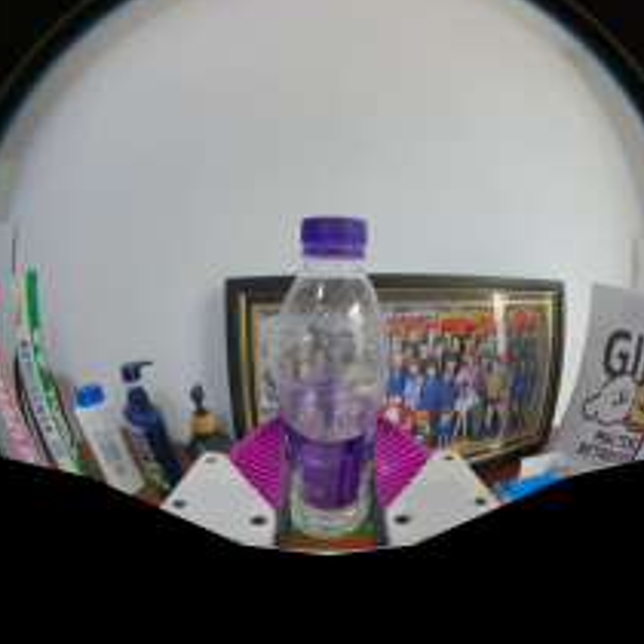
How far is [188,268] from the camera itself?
0.424 m

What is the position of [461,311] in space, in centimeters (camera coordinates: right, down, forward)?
(21.5, -1.5, 37.5)

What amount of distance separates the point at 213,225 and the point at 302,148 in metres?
0.202

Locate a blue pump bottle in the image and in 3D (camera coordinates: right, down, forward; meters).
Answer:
(142, 409), at (-0.252, 0.125, 0.298)

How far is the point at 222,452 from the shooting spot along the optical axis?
1.032 ft

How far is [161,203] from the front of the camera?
40.4cm

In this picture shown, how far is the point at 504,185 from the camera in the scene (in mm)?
391

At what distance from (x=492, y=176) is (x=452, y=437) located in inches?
19.42

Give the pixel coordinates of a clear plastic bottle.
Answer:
(332, 375)

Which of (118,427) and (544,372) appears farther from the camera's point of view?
(544,372)

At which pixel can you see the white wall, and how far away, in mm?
[323,124], 380 mm

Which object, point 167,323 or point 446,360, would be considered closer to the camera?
point 446,360

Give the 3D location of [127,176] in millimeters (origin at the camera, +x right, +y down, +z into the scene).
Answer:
(-427, -307, 391)

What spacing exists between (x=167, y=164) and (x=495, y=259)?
662mm

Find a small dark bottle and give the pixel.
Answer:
[200,418]

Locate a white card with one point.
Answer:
(621, 387)

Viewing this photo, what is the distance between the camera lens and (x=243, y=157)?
1.285ft

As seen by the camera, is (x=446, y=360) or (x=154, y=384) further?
(x=154, y=384)

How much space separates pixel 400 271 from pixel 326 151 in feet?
0.793

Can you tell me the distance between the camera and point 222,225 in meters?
0.412

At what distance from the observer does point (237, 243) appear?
16.41 inches

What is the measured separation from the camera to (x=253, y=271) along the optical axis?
1.391ft
